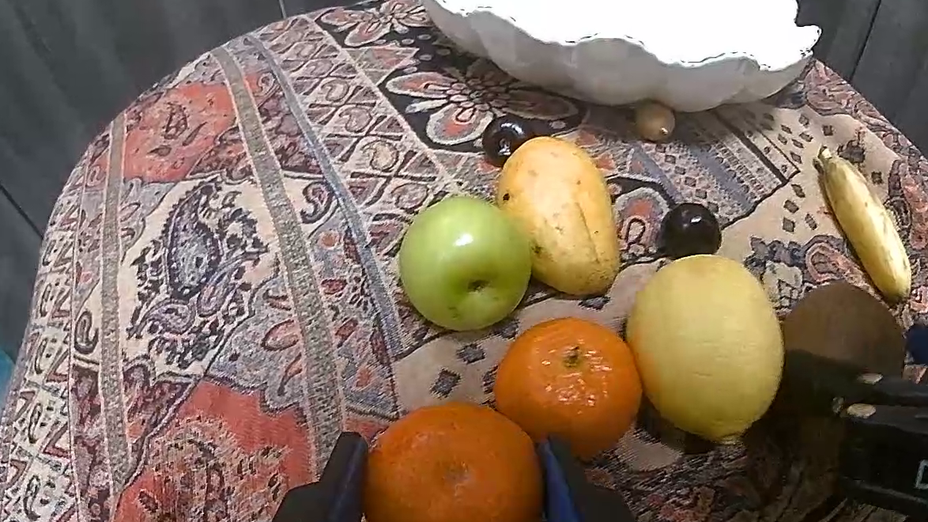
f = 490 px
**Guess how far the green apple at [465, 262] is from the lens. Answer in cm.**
16.2

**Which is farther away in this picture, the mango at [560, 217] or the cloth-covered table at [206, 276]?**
cloth-covered table

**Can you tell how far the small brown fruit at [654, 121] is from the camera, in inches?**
9.2

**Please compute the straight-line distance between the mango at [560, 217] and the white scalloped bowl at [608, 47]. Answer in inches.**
3.5

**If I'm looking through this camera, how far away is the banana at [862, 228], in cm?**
18.3

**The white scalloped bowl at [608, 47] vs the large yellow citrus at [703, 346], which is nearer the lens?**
large yellow citrus

